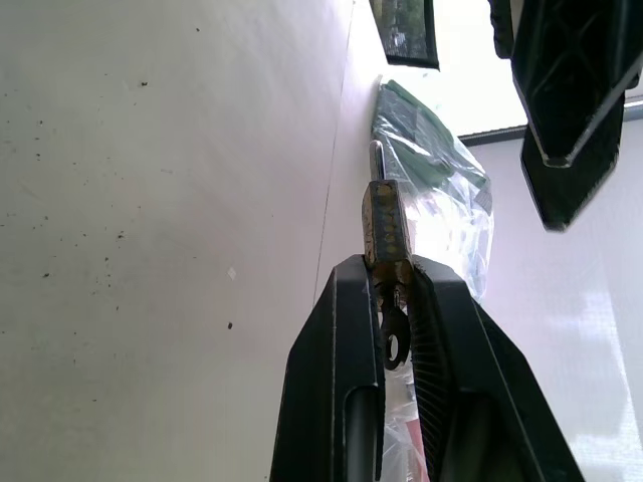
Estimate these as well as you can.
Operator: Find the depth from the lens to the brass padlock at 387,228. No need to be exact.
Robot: 10 cm
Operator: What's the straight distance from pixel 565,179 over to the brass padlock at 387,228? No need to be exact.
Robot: 6 cm
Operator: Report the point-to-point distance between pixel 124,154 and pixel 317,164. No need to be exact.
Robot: 21 cm
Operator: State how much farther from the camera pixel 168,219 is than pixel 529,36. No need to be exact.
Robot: 8 cm
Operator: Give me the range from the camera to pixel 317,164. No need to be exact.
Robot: 34 cm
